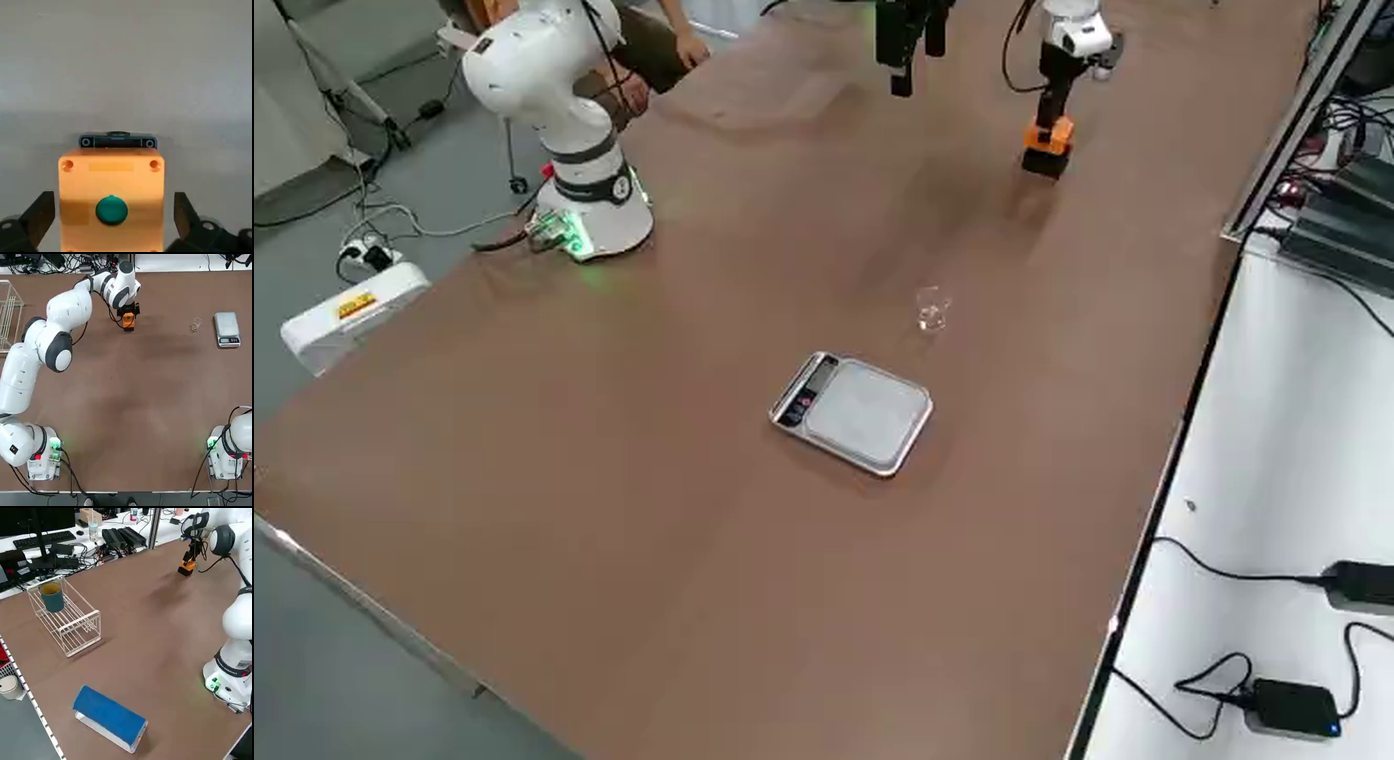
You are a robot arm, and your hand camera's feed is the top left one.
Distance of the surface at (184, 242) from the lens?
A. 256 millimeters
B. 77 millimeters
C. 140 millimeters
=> B.
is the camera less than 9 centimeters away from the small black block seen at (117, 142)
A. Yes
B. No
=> B.
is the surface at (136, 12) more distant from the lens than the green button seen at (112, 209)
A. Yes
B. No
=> A.
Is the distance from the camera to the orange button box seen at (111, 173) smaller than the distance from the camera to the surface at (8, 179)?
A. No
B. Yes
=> B.
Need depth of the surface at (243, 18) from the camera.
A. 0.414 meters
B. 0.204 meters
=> B.
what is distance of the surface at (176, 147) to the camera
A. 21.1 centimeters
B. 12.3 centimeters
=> A.
